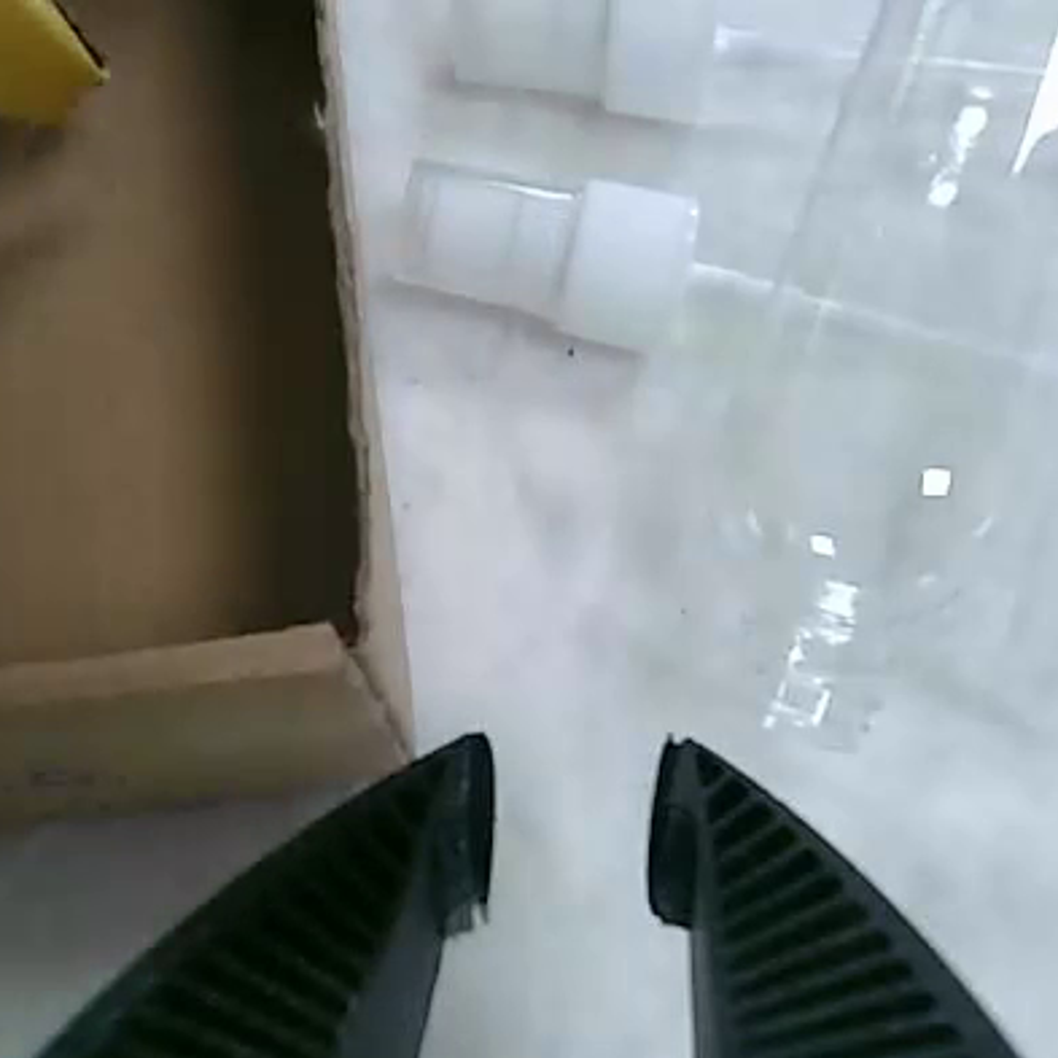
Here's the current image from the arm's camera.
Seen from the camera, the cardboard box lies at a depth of 178 millimetres.
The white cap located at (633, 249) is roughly 17 millimetres across.
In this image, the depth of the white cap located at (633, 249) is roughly 174 millimetres.
